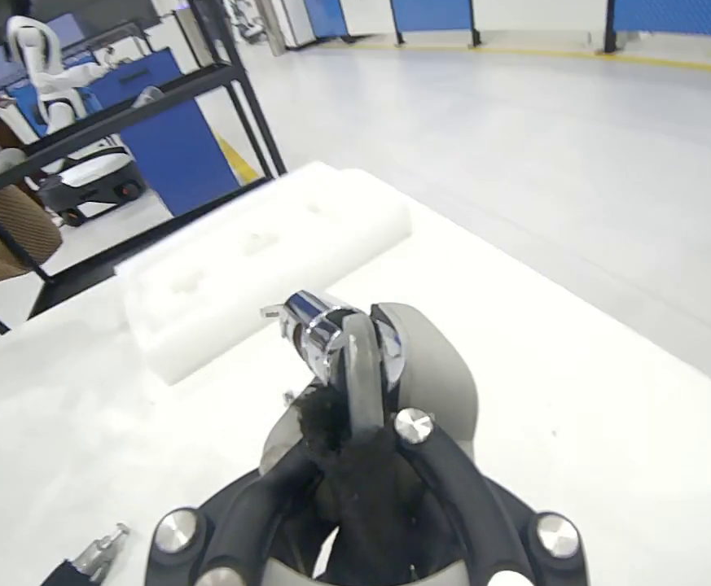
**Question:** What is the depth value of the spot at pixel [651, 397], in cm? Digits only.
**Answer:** 23

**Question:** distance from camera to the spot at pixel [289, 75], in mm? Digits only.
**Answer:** 4674

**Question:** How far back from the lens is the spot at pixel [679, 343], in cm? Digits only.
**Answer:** 91

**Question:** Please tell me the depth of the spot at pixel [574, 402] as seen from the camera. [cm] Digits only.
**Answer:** 24

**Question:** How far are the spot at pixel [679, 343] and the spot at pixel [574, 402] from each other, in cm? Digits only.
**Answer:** 95

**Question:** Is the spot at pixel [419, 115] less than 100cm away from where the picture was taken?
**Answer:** no

